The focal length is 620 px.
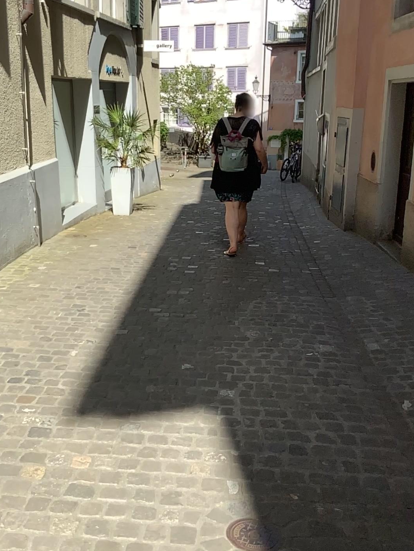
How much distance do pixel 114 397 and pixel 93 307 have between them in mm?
1454

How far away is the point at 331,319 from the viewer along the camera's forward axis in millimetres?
4314

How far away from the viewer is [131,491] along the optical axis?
89.4 inches

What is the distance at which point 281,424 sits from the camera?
2826 millimetres

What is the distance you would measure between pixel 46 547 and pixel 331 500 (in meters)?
1.01

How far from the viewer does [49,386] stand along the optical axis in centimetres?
309

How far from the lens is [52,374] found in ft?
10.6

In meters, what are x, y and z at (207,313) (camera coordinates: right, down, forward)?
(0.01, 0.27, 4.37)

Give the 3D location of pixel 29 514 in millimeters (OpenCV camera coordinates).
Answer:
(-603, 815, 2102)

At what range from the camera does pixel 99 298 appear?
4580mm

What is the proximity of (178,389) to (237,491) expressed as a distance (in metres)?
0.90

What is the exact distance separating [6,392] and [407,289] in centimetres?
316

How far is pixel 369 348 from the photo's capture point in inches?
148

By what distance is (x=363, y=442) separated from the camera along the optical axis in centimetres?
271

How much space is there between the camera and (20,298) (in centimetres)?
445

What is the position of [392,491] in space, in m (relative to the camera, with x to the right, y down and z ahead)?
(0.69, 0.81, 2.36)
